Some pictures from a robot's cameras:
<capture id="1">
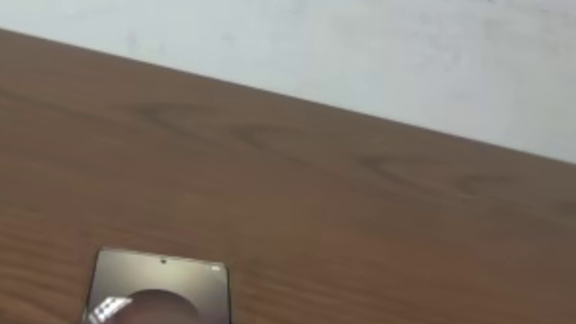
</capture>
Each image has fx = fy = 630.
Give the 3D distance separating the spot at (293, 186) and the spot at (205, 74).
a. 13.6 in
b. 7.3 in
b
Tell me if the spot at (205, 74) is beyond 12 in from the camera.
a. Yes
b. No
a
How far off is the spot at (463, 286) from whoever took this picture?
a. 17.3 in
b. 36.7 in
a
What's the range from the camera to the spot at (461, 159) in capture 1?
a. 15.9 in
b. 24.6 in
b
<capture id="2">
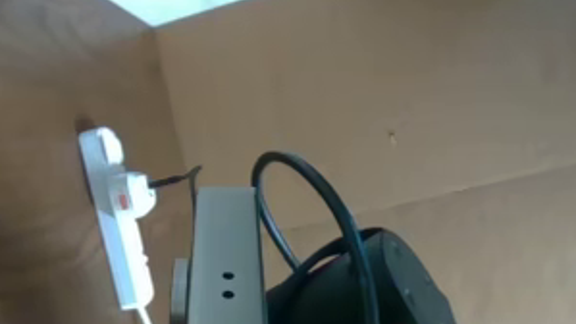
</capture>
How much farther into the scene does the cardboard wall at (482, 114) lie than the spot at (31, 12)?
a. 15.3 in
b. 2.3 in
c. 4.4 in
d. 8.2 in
a
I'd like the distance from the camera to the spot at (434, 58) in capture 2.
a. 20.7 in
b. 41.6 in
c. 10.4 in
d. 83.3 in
b
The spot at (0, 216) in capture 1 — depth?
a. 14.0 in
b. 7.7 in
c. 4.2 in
a
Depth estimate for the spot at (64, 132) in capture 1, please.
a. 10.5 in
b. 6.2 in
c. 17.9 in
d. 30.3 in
c
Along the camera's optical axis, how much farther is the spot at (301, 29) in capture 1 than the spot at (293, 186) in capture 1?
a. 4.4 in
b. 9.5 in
a
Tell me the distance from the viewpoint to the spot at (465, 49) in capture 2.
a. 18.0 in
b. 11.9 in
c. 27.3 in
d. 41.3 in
d
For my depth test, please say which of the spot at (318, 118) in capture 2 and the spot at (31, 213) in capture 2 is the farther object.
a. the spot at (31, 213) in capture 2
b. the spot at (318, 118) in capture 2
b
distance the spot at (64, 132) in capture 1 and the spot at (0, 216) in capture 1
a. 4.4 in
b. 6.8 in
a
